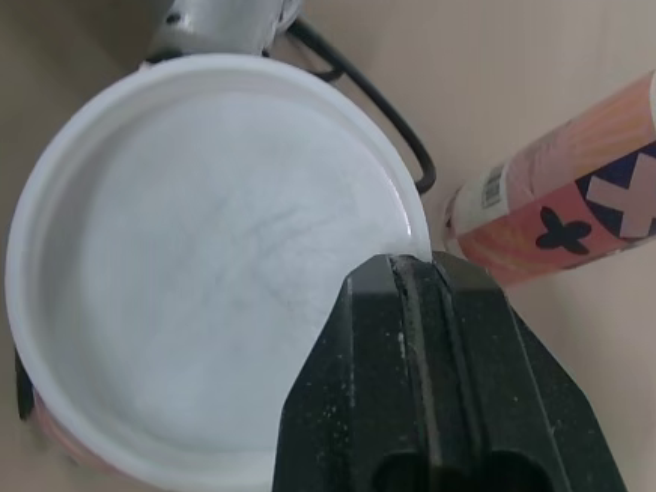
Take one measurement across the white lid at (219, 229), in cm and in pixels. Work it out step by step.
Actual span ≈ 6.6 cm
Edge pixels: (77, 435), (321, 82)
Span in the image = √((321 - 77)² + (435 - 82)²) = 429 px
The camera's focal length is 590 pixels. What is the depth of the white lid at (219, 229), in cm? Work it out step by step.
Depth = focal length × actual span / span in the image = 590 × 6.6 / 429 = 9.1 cm
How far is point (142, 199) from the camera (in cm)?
9.6
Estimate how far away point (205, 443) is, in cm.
9.5
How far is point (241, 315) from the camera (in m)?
0.102
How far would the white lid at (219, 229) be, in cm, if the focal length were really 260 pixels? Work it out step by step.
Depth = focal length × actual span / span in the image = 260 × 6.6 / 429 = 4.0 cm
